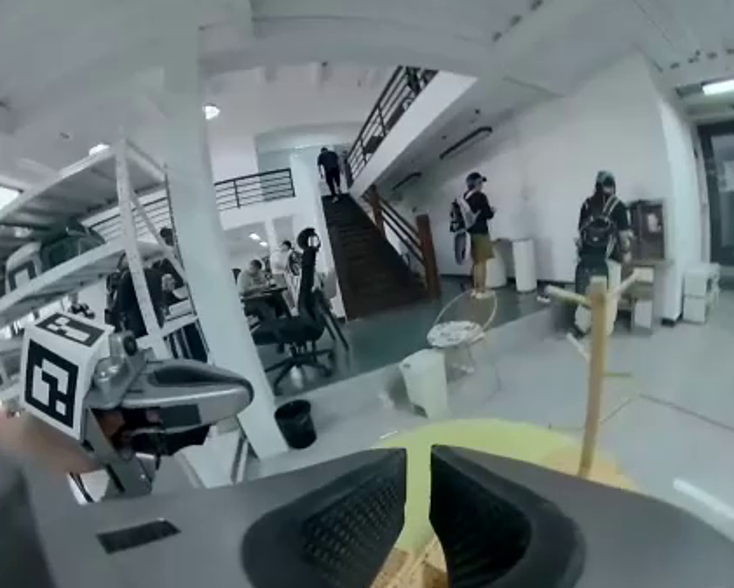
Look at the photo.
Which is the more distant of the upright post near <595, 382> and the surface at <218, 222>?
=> the surface at <218, 222>
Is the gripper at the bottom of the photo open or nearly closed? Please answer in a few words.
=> It is nearly closed.
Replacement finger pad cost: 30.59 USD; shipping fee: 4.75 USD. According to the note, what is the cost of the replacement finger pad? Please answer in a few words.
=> 30.59 USD
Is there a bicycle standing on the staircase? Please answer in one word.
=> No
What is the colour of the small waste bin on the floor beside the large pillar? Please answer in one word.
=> Black
